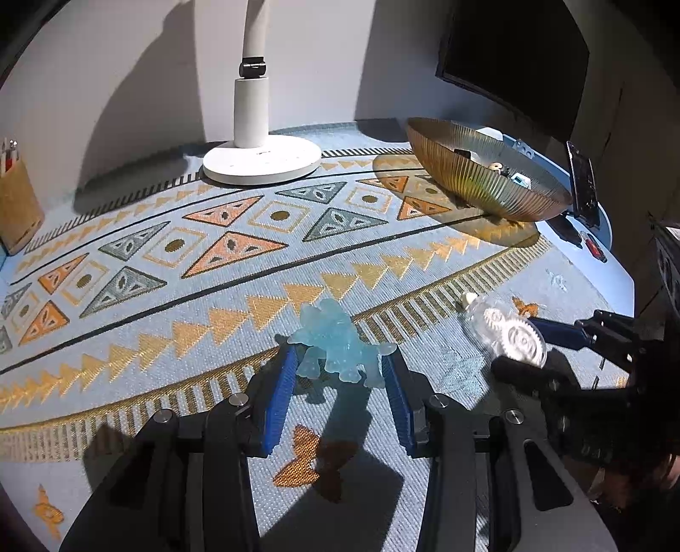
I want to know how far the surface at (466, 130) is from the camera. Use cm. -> 37.2
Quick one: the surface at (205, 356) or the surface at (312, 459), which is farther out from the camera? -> surface at (205, 356)
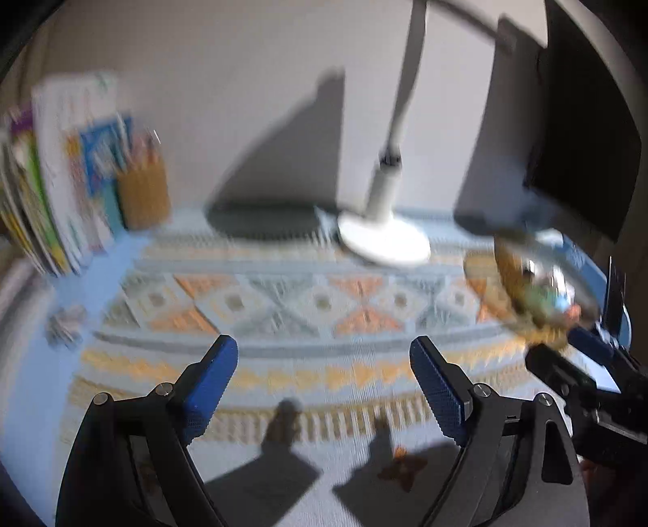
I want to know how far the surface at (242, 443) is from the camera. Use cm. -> 15.0
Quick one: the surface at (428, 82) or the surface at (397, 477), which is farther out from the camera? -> surface at (428, 82)
